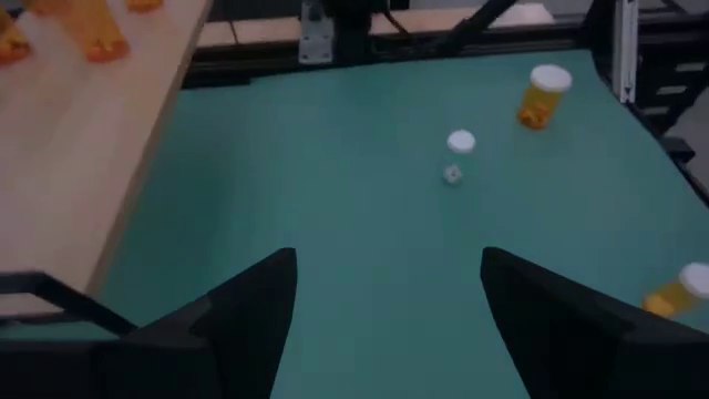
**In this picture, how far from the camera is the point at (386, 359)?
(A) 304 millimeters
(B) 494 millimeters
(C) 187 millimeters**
(A) 304 millimeters

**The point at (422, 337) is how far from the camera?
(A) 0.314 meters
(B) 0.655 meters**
(A) 0.314 meters

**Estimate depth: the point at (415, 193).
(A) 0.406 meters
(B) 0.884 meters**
(A) 0.406 meters

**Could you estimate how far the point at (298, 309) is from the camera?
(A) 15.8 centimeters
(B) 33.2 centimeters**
(B) 33.2 centimeters

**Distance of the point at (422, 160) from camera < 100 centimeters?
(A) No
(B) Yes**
(B) Yes

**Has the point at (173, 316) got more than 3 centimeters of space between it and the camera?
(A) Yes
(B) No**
(A) Yes

